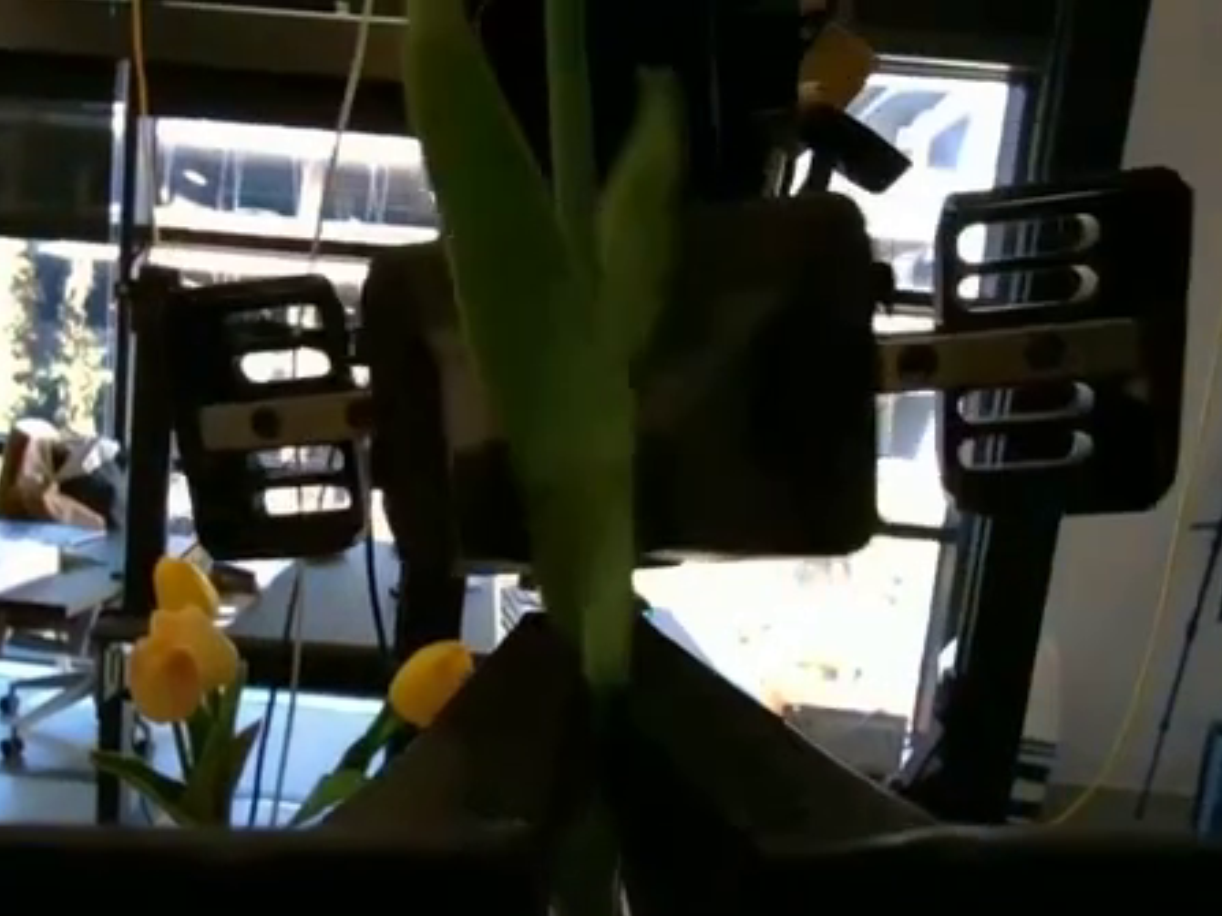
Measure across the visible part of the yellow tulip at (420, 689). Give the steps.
True size ≈ 4.5 cm
Edge pixels: (400, 714), (457, 644)
Size in the image = √((457 - 400)² + (714 - 644)²) = 90 px
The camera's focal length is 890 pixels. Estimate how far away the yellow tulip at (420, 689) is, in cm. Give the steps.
Distance from the camera = focal length · true size / size in the image = 890 · 4.5 / 90 = 44.5 cm
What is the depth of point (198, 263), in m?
3.317
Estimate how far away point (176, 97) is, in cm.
320.3
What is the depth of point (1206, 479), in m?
3.055
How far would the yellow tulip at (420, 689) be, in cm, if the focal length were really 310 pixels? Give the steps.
Distance from the camera = focal length · true size / size in the image = 310 · 4.5 / 90 = 15.5 cm
